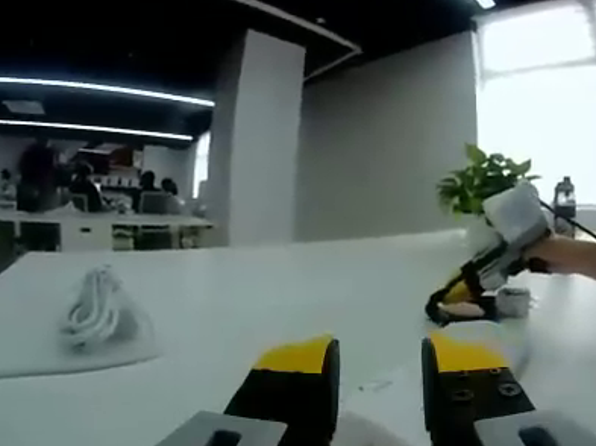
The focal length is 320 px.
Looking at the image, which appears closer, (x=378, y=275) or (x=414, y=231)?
(x=378, y=275)

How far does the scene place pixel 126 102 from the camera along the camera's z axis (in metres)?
4.479

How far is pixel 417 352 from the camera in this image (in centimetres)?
30.5

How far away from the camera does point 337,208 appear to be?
11.741 ft

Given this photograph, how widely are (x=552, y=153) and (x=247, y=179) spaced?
2506mm

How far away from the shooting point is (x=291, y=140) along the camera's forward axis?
9.929ft

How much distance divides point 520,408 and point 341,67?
3942mm

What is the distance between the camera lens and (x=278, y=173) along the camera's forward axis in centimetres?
297.4

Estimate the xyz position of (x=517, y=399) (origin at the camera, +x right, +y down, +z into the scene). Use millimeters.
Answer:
(53, 49, 60)

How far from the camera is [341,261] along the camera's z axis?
896mm

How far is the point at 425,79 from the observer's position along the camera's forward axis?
2598 mm

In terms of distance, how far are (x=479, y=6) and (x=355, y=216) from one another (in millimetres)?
2439

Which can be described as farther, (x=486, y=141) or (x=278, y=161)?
(x=278, y=161)

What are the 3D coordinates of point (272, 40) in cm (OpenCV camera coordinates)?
(-33.5, -175.8, 279.8)

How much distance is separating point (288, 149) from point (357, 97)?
1025 millimetres

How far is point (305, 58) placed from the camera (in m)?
3.425

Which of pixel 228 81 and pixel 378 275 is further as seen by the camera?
pixel 228 81
